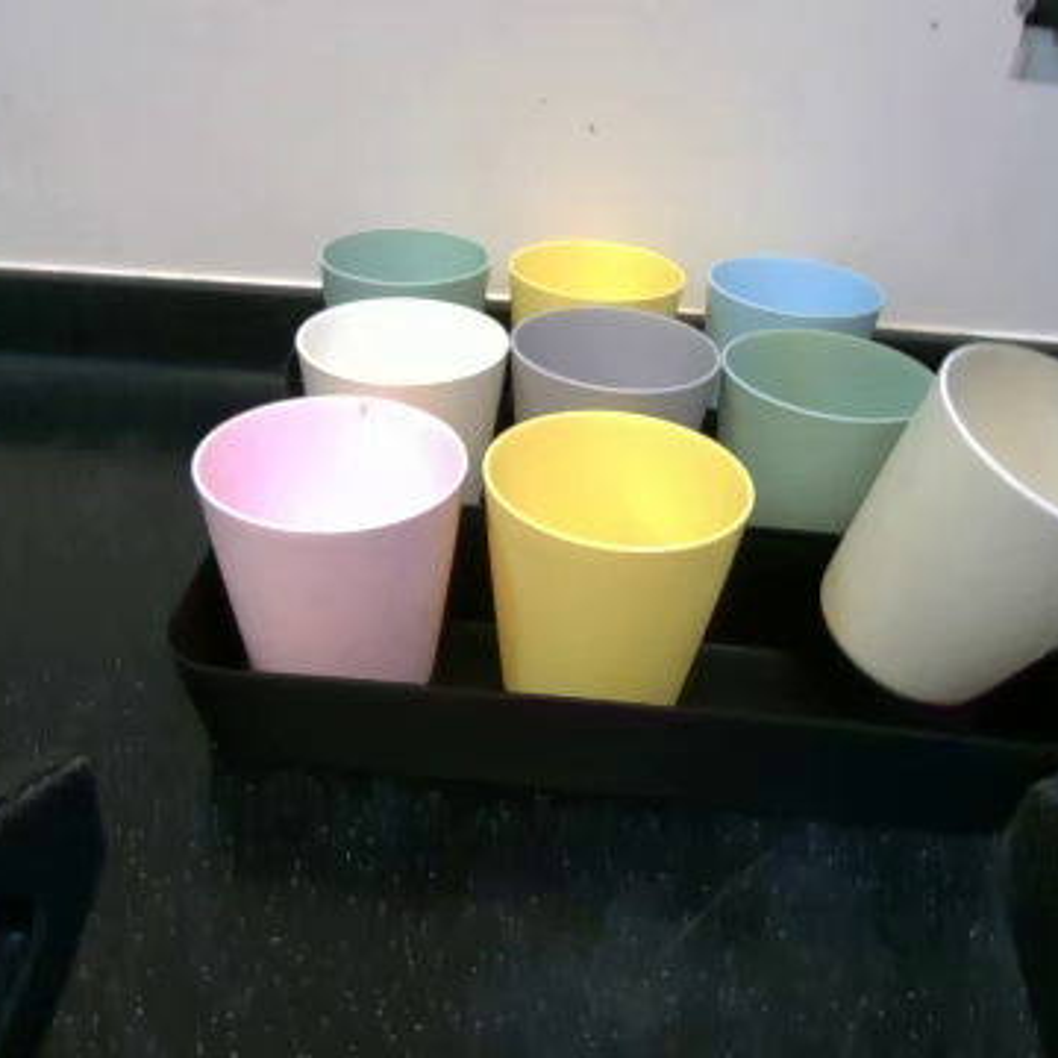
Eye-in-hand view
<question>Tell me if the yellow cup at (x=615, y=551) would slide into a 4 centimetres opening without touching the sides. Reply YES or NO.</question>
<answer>NO.</answer>
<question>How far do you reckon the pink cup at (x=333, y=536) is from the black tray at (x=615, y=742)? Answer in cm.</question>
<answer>9.8 centimetres.</answer>
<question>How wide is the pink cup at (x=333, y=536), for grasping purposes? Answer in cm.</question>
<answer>6.5 centimetres.</answer>
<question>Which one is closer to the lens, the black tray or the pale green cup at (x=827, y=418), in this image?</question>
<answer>The black tray.</answer>
